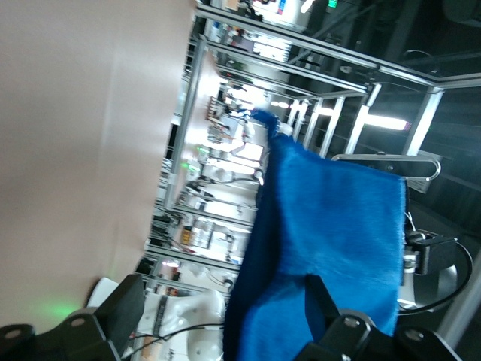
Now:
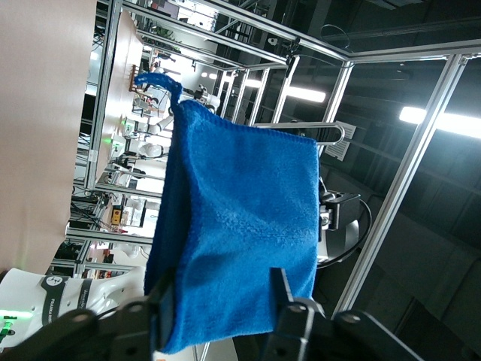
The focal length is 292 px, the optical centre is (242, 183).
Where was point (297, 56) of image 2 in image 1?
[377, 83]
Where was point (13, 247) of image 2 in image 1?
[106, 258]
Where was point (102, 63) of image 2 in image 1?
[186, 96]
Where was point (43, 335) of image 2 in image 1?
on the gripper
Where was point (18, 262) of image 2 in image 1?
[108, 272]
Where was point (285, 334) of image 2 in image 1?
on the gripper
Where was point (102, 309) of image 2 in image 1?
[175, 327]
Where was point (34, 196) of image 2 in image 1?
[125, 214]
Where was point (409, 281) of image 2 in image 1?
out of view
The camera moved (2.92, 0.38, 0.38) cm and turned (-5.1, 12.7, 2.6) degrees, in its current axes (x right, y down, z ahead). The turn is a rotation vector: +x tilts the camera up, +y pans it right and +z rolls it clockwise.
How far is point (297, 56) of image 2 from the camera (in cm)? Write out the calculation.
Same point in image 1: (377, 83)
Lens distortion: small
Corrected for the turn = (377, 83) rotated by (5.1, -12.7, -2.6) degrees = (303, 57)
Parallax in x = 303 - 297 = 6 px, too small to triangulate
Depth by eye ≈ 131.5 cm
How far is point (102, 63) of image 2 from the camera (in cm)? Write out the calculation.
Same point in image 1: (186, 96)
Lens distortion: small
Corrected for the turn = (186, 96) rotated by (5.1, -12.7, -2.6) degrees = (106, 64)
Parallax in x = 106 - 102 = 4 px, too small to triangulate
Depth by eye ≈ 169.6 cm
